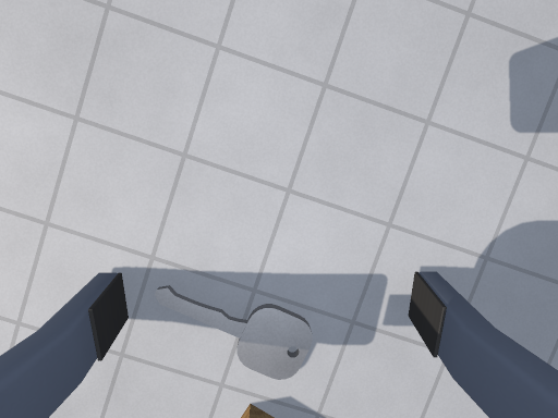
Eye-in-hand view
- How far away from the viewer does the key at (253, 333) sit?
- roughly 11.7 cm
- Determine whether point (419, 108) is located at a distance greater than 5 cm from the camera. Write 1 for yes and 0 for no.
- 1
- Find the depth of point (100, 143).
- roughly 11.3 cm
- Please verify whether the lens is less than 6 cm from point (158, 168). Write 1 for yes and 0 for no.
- 0
